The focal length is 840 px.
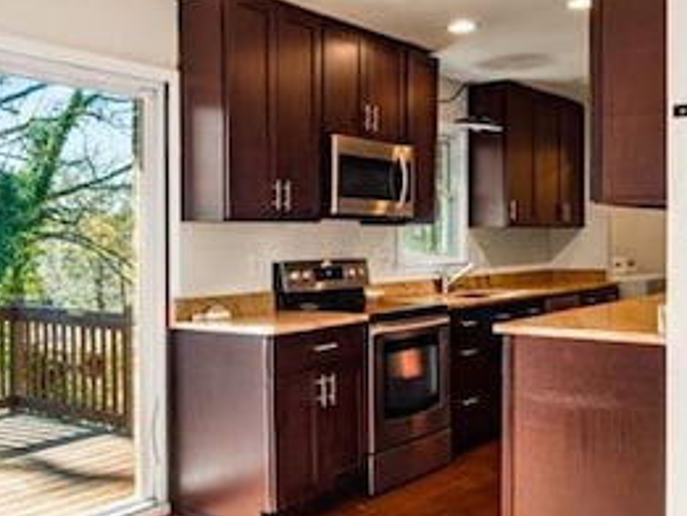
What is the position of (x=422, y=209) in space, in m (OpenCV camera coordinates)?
(0.49, -0.30, 5.17)

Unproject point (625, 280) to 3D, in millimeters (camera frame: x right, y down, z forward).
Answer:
(2407, 191, 7148)

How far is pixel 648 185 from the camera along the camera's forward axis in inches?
116

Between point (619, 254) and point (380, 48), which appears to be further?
point (619, 254)

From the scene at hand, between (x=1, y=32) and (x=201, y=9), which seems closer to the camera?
(x=1, y=32)

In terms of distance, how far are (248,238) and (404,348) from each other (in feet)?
3.32

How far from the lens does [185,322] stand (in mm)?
4051

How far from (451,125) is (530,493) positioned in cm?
322

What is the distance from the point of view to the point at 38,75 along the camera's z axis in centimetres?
354

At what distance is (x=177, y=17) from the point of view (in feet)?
13.4

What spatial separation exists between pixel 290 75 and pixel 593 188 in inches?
69.1

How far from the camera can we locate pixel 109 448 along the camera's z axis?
12.9ft

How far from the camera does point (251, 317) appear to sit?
4353mm

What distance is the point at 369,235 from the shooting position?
540 cm

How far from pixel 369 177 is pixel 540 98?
2.49 m

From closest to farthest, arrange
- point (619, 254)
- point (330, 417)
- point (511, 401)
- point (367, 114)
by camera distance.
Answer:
point (511, 401)
point (330, 417)
point (367, 114)
point (619, 254)

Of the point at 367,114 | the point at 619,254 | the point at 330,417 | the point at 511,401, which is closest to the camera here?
the point at 511,401

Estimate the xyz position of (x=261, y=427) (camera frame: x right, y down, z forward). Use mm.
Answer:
(-354, 742, 3703)

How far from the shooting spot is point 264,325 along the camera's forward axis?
152 inches

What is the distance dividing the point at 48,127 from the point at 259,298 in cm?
145

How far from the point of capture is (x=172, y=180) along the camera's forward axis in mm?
4071

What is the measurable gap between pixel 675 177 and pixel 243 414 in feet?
6.80
